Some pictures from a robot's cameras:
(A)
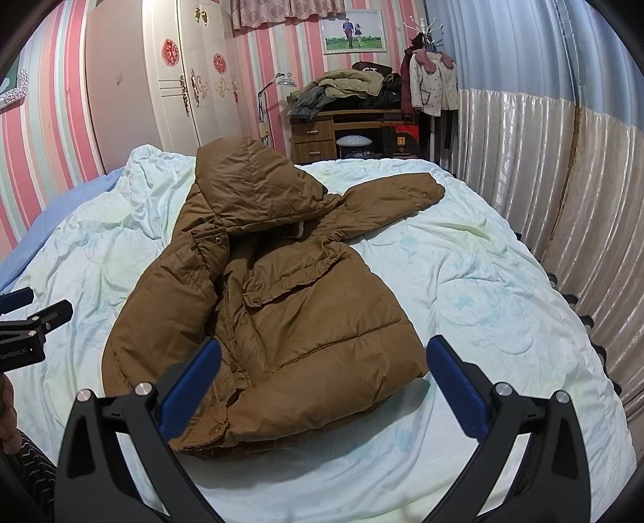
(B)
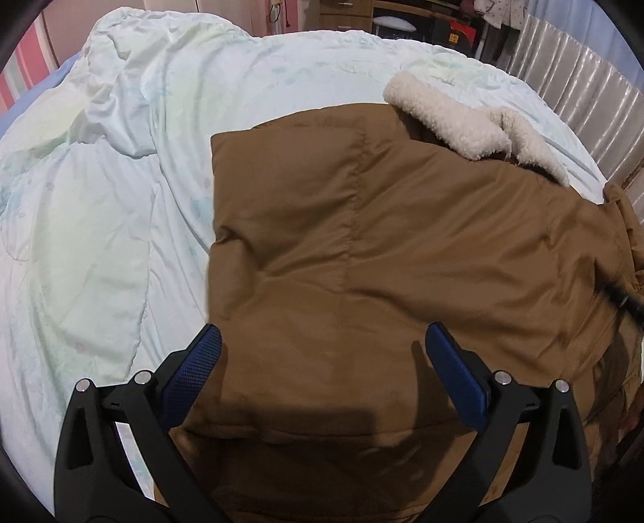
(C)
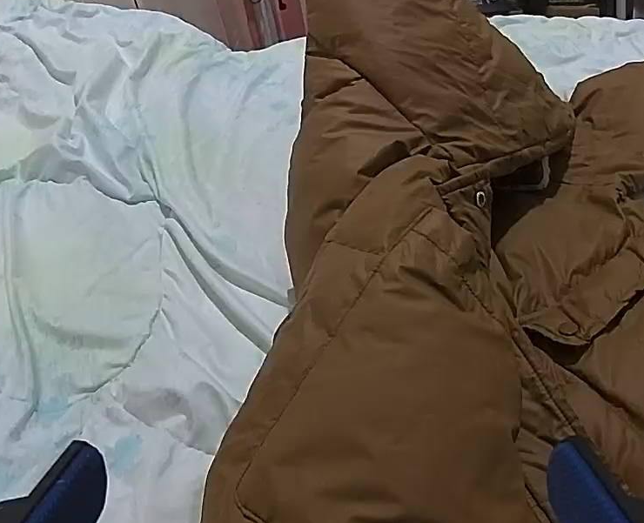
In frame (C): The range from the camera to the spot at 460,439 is 24.6 centimetres.
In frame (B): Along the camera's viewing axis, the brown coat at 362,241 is 15.2 centimetres out.
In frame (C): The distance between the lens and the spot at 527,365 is 33.4 centimetres.
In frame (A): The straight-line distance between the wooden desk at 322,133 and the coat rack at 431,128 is 113.0 centimetres.
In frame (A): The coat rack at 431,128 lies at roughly 206.0 centimetres from the camera.
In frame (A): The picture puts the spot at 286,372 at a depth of 22.3 centimetres.
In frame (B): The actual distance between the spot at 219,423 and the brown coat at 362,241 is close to 13.7 centimetres.
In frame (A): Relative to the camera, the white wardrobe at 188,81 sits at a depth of 121.2 centimetres.
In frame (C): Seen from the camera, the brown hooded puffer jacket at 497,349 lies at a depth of 28.5 centimetres.
